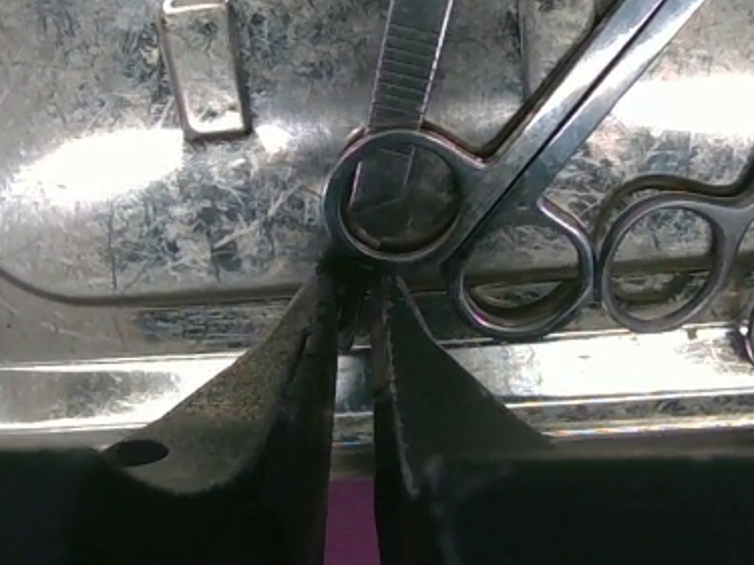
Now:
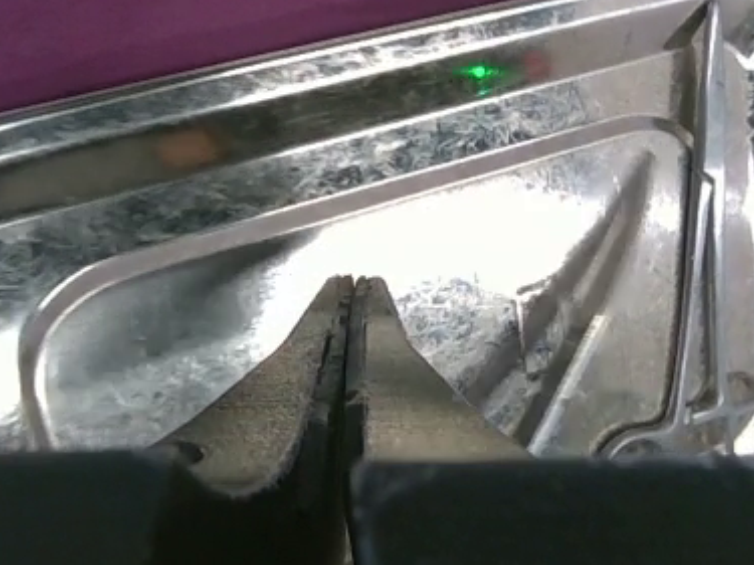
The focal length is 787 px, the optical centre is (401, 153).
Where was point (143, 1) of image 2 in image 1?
out of view
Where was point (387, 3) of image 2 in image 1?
out of view
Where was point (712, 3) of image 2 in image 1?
out of view
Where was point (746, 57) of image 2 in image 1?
out of view
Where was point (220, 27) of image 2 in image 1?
out of view
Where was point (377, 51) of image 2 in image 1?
out of view
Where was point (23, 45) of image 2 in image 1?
out of view
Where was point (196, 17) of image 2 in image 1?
out of view
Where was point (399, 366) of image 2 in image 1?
on the gripper
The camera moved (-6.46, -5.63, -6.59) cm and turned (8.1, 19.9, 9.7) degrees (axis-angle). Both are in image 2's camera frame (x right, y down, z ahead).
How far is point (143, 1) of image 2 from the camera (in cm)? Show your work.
Same point in image 1: out of view, so can't triangulate
Estimated depth ≈ 14.9 cm
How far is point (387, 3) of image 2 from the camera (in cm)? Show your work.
Same point in image 1: out of view, so can't triangulate
Estimated depth ≈ 16.5 cm
